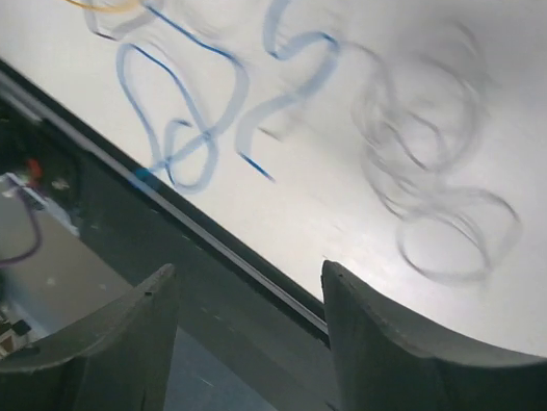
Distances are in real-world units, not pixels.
Question: Give me the direct distance from the point at column 153, row 143 to the point at column 19, row 271.
Answer: Somewhere around 17.5 inches.

Question: Give me the direct distance from the point at column 516, row 55 to the point at column 9, row 155.
Answer: Somewhere around 17.6 inches.

Question: Give me the direct distance from the point at column 92, row 282 to the point at column 106, row 316.
Answer: Somewhere around 18.4 inches.

Question: How far back from the lens is the point at column 9, row 155?
Answer: Maybe 16.2 inches.

